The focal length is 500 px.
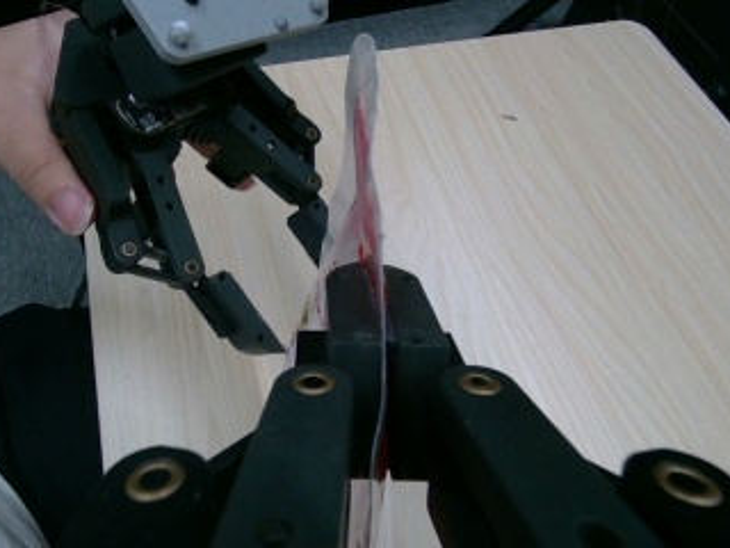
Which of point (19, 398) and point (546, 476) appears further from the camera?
point (19, 398)

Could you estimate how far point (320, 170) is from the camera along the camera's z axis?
1.342 feet

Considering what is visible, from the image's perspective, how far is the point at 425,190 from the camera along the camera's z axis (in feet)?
1.358

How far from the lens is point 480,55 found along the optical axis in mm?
501

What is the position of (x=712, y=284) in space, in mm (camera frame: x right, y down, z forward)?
(272, 8, 410)

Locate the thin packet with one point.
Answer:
[361,192]

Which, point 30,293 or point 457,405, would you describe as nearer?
point 457,405

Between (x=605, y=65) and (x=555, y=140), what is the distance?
130 millimetres

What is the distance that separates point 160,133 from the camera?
16.9 cm

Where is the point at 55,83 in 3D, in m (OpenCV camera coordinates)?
(-0.101, -0.063, 0.154)

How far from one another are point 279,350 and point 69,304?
37.78 inches

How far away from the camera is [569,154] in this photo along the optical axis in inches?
17.93

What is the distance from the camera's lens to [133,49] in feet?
0.472

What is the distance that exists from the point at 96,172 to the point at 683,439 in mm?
384

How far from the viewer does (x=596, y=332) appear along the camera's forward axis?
376 mm

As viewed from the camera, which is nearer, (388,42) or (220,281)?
(220,281)

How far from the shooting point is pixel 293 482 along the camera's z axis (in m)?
0.054

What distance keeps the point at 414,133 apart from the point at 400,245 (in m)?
0.117
